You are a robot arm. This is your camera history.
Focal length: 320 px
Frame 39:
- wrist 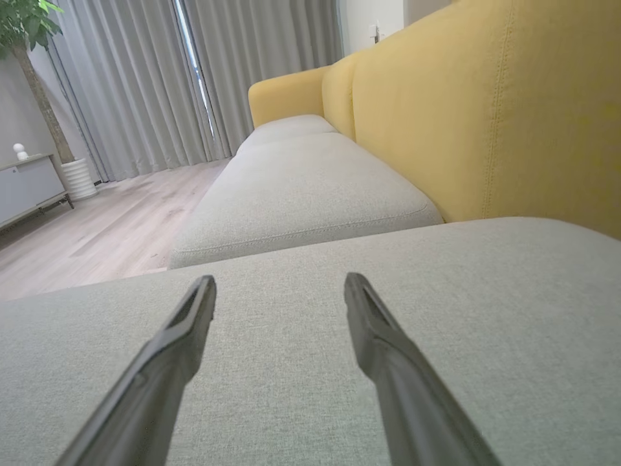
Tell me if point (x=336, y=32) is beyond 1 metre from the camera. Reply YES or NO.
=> YES
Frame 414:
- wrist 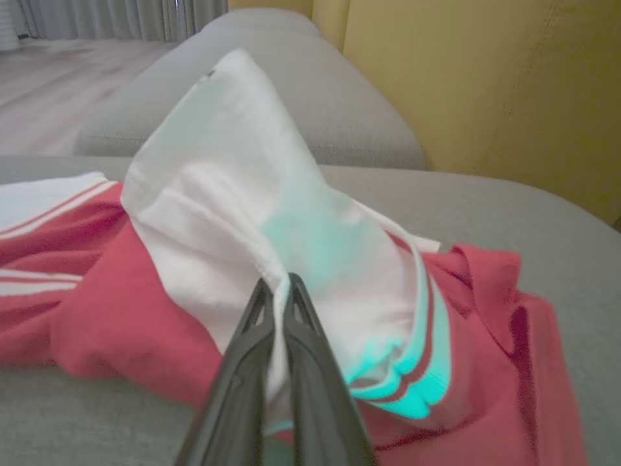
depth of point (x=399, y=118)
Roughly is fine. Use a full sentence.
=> The picture puts point (x=399, y=118) at a depth of 0.6 metres.
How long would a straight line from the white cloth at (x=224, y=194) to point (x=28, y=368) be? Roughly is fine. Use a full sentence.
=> A straight line from the white cloth at (x=224, y=194) to point (x=28, y=368) would be 0.1 metres long.
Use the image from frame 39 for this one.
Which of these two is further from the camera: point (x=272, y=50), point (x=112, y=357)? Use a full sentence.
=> Comparing how far point (x=272, y=50) and point (x=112, y=357) are from the camera, the farther is point (x=272, y=50).
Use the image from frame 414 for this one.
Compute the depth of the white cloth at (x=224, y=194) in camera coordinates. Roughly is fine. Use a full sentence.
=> The distance between the lens and the white cloth at (x=224, y=194) is 0.1 metres.
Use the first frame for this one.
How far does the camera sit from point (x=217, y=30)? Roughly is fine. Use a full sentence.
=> From where the picture was taken, point (x=217, y=30) is about 3.2 metres away.
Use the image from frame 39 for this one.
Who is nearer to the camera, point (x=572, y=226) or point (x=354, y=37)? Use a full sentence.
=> For point (x=572, y=226) versus point (x=354, y=37), closer to the camera is point (x=572, y=226).
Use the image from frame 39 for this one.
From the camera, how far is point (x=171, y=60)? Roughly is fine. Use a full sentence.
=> The depth of point (x=171, y=60) is 3.2 metres.
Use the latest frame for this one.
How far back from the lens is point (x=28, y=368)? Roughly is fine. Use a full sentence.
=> The distance from the camera to point (x=28, y=368) is 0.1 metres.
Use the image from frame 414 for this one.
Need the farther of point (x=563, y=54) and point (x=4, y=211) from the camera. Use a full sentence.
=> Seen from the camera, of point (x=563, y=54) and point (x=4, y=211) the further one is point (x=563, y=54).
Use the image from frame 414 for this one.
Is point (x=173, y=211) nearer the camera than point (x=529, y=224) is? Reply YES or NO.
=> YES
